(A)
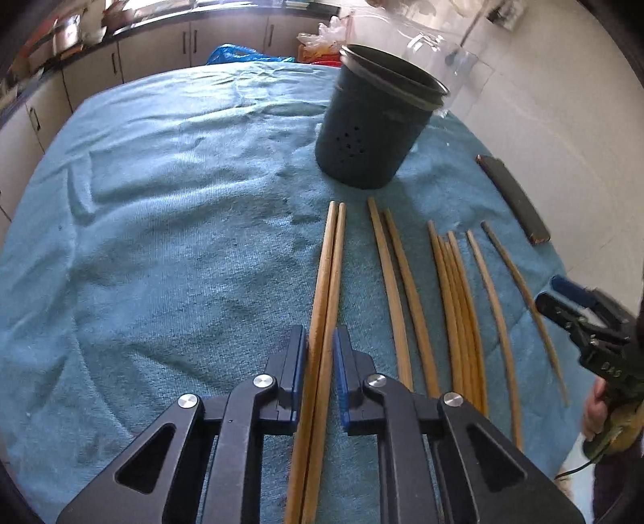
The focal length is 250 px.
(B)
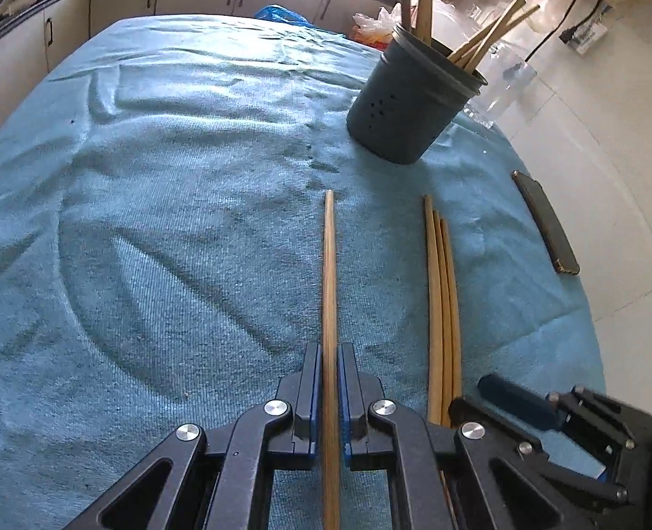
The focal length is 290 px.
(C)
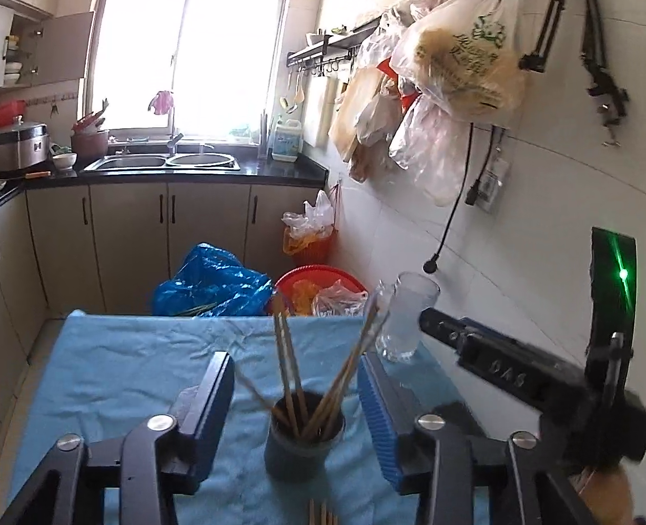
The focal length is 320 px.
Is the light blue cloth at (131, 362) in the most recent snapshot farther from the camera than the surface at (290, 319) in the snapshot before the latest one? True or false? True.
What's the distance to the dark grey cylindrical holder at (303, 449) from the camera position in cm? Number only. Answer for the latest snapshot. 28.9
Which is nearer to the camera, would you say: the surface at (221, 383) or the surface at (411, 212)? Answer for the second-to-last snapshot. surface at (221, 383)
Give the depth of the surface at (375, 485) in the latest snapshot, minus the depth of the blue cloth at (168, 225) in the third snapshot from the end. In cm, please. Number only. 20.6
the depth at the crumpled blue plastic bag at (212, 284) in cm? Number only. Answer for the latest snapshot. 89.1
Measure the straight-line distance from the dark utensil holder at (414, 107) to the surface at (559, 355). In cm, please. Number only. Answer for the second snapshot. 26.1
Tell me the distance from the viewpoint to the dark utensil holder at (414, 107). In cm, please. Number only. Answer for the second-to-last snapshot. 17.6
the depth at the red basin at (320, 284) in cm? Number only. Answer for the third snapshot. 106.6
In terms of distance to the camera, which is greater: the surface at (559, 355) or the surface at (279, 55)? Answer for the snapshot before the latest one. surface at (279, 55)
